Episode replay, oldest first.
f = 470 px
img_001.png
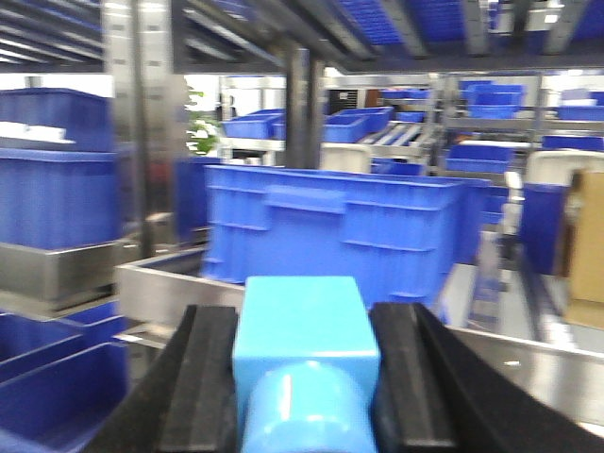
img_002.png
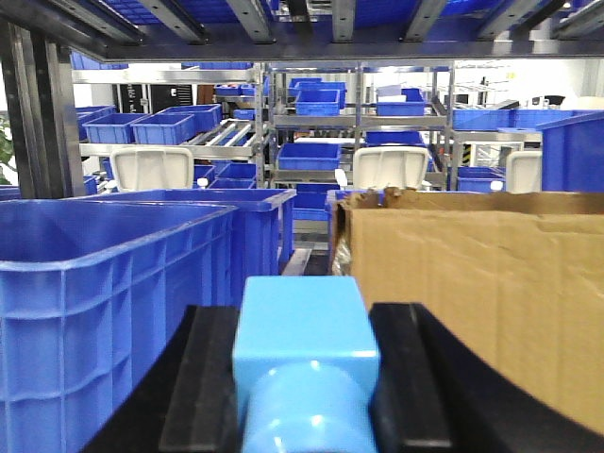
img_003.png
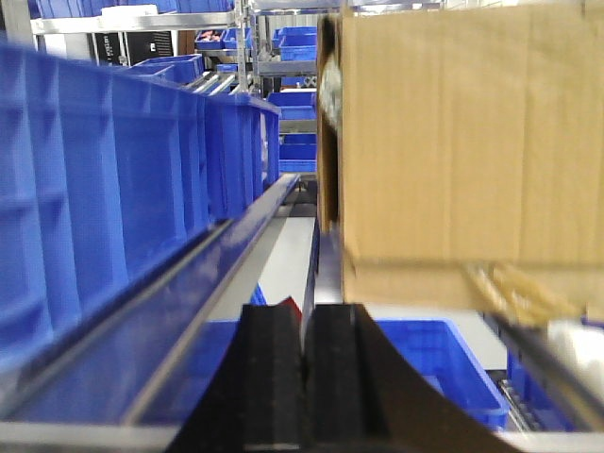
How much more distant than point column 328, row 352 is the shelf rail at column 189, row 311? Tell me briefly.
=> Around 199 mm deeper.
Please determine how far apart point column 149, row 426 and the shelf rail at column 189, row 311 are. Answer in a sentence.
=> It comes to 70 mm.
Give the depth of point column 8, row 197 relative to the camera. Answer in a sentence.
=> It's 230 mm away.
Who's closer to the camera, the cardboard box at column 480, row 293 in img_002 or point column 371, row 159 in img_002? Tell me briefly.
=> The cardboard box at column 480, row 293 in img_002.
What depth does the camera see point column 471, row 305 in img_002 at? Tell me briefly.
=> 345 mm, roughly.
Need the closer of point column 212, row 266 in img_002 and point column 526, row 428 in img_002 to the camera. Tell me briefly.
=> Point column 526, row 428 in img_002.
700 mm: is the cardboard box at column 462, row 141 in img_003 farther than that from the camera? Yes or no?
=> no
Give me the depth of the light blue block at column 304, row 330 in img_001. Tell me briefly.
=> 98 mm from the camera.
